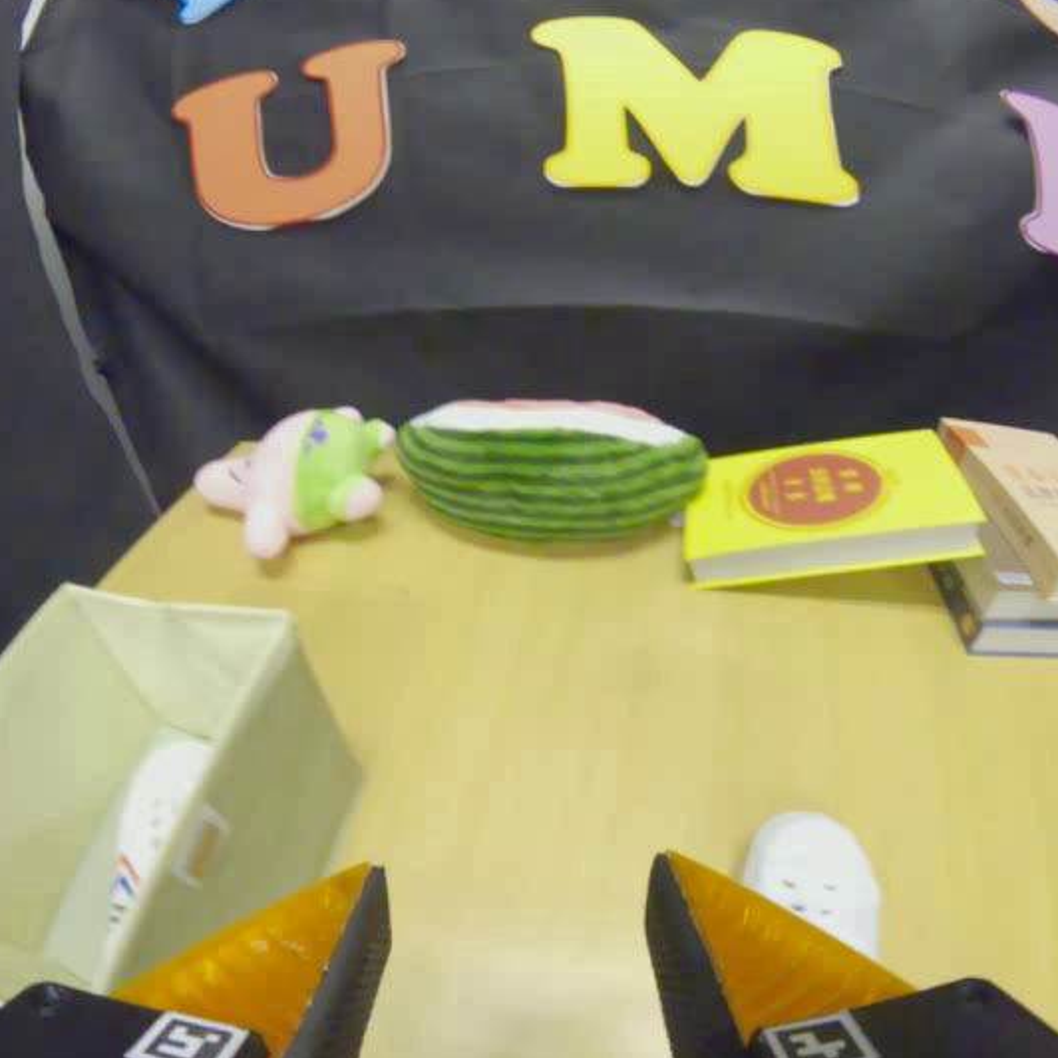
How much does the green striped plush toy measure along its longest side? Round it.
28 centimeters
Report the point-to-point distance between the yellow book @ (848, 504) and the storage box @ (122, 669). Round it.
62 centimeters
